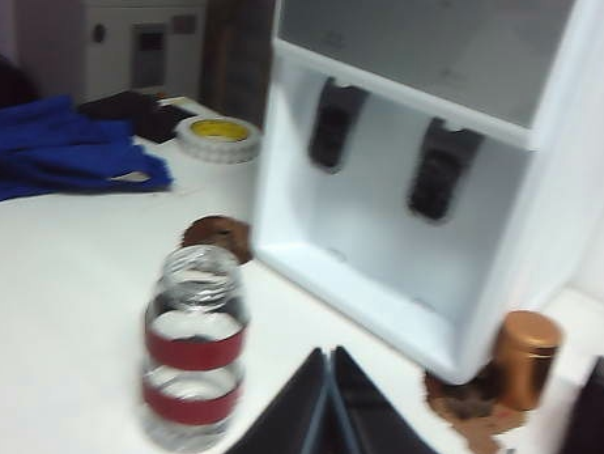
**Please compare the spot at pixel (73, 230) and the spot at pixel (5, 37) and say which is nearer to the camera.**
The spot at pixel (73, 230).

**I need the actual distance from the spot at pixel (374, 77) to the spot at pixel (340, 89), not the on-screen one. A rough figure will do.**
5 cm.

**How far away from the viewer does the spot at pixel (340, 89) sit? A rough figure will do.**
47 cm.

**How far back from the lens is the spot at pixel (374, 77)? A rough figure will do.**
42 cm.

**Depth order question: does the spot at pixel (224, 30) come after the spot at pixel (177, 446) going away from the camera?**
Yep.

